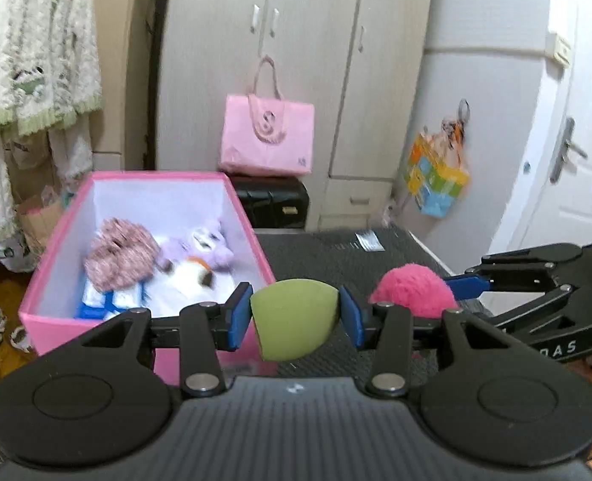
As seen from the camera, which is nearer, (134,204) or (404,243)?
(134,204)

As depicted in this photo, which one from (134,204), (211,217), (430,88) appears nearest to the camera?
(134,204)

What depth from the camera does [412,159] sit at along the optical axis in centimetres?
114.3

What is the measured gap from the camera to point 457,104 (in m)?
0.994

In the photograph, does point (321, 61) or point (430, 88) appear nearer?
point (321, 61)

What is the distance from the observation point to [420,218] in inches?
49.56

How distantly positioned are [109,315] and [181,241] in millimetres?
153

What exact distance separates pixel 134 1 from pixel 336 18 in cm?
78.9

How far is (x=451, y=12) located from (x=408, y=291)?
1349 millimetres

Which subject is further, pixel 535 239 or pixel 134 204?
pixel 535 239

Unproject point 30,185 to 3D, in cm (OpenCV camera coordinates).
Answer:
(-116.2, -21.2, 100.9)

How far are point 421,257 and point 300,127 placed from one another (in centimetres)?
69.2

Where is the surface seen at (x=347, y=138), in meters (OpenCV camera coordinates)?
(0.212, -0.415, 1.247)

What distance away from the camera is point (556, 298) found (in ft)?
0.422

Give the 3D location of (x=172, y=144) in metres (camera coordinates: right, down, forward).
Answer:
(-0.453, -0.347, 1.063)

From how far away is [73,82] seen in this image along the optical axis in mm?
779

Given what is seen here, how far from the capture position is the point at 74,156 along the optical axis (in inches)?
38.64

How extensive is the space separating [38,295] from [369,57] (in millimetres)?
1279

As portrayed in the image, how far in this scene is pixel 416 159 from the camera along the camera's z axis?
110.8 centimetres

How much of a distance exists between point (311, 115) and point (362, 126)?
28.2 centimetres

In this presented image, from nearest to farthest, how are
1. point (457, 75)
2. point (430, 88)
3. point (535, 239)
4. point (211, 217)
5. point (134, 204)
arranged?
point (134, 204)
point (211, 217)
point (535, 239)
point (457, 75)
point (430, 88)

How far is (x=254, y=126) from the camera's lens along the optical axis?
101.9cm

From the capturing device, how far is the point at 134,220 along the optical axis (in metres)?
0.424
